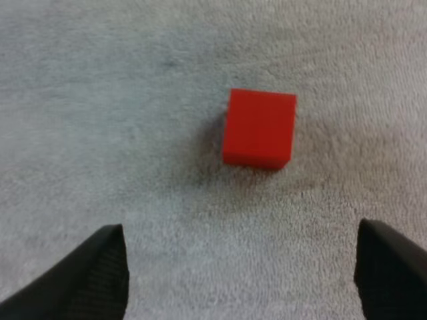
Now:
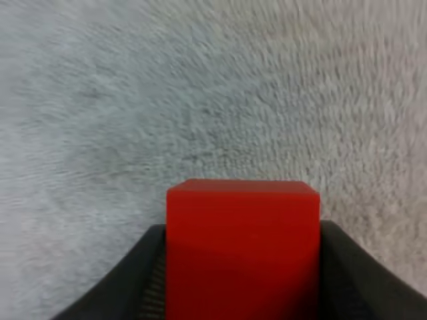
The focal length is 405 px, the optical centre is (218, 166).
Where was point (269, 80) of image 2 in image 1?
[274, 59]
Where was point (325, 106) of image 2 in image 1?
[306, 76]
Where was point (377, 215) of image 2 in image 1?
[337, 142]
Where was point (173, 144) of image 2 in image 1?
[213, 94]
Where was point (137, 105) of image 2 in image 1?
[193, 70]
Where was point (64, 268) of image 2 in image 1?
[138, 168]
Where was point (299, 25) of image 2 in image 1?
[292, 30]
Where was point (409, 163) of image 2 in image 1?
[356, 112]
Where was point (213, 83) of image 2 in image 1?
[240, 59]
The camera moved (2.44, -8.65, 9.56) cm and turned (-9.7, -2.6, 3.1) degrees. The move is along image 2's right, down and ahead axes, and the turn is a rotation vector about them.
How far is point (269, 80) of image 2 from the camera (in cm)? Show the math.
Same point in image 1: (274, 59)
Lens distortion: small
With the camera's turn undone = (274, 59) rotated by (9.7, 2.6, -3.1) degrees = (289, -23)
Parallax in y = -23 - 80 = -103 px
Pixels from centre = -23 - 166 = -189 px
Depth = (focal length * move down - pixels from centre * move ahead) / parallax = (405 * (-8.65) - (-189) * 9.56) / (-103) = (-3503.25 - (-1806.84)) / (-103) = -1696.41 / (-103) = 16.5 cm
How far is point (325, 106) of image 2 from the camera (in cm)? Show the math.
Same point in image 1: (306, 76)
Lens distortion: small
With the camera's turn undone = (306, 76) rotated by (9.7, 2.6, -3.1) degrees = (324, -7)
Parallax in y = -7 - 106 = -113 px
Pixels from centre = -7 - 166 = -173 px
Depth = (focal length * move down - pixels from centre * move ahead) / parallax = (405 * (-8.65) - (-173) * 9.56) / (-113) = (-3503.25 - (-1653.88)) / (-113) = -1849.37 / (-113) = 16.4 cm
